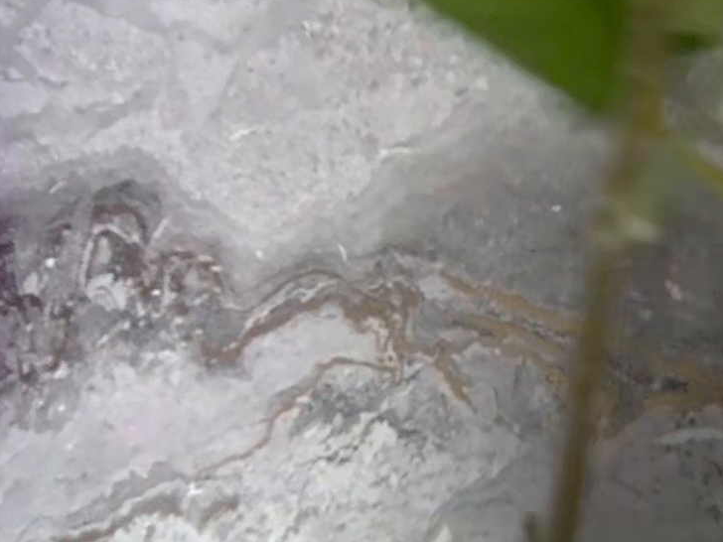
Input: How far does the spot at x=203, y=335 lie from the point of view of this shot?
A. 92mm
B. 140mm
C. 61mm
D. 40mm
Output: B. 140mm
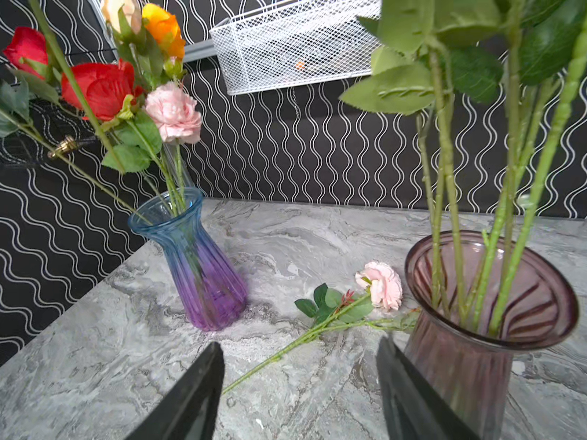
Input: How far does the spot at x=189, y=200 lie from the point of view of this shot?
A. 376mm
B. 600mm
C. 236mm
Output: A. 376mm
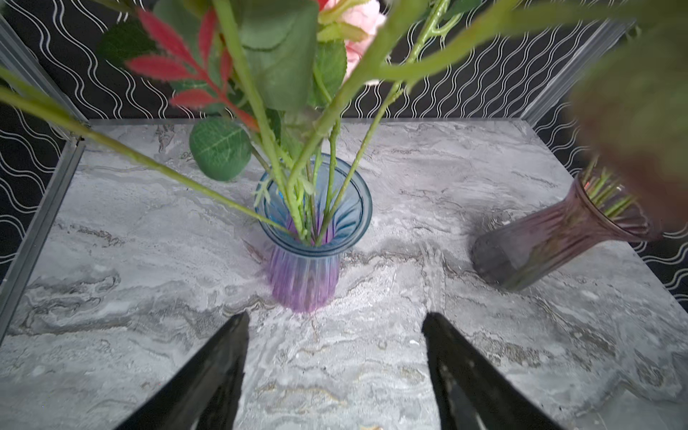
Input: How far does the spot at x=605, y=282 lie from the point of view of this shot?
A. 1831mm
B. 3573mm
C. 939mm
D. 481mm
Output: D. 481mm
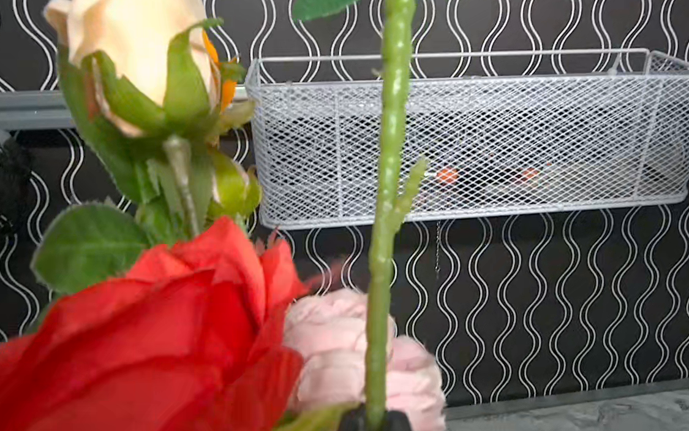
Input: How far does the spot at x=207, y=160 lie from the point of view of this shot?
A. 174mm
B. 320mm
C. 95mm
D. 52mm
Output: A. 174mm
